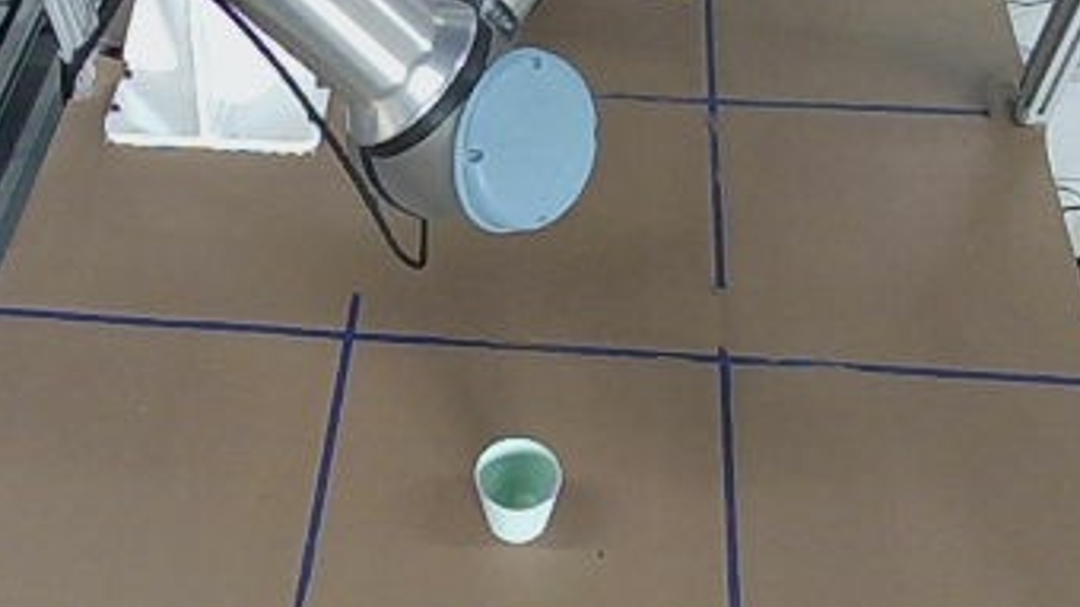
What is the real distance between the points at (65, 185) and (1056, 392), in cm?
112.3
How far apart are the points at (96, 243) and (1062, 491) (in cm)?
105.5
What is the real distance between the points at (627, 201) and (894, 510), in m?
0.47
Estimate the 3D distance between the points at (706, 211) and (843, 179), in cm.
17.8
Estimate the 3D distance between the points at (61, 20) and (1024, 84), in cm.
116.0
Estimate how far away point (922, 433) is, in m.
1.19
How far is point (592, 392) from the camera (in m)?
1.21
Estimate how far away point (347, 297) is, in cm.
128.4
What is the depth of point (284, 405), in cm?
120.0
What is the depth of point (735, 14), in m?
1.56
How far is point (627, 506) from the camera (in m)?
1.14
